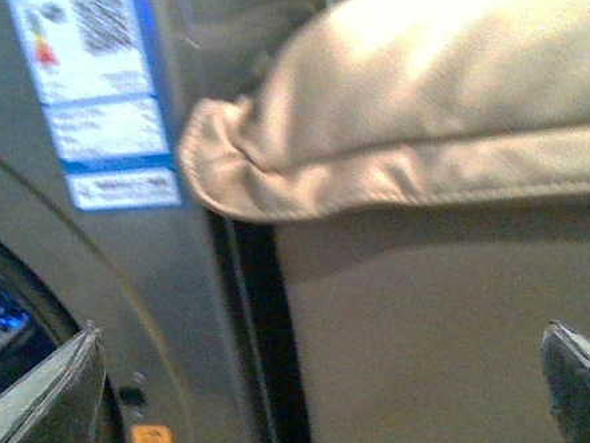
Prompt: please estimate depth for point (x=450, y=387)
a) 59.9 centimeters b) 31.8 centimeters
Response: b)

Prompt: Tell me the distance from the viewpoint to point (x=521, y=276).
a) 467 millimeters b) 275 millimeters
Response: b)

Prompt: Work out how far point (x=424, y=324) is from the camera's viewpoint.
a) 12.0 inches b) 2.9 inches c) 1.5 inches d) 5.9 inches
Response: a)

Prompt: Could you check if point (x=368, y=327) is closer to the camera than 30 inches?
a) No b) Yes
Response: b)

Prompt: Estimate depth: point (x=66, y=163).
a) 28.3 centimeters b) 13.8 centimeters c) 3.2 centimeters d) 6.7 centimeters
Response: a)

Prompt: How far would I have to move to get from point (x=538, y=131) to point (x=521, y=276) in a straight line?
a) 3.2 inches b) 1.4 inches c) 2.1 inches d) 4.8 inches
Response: a)

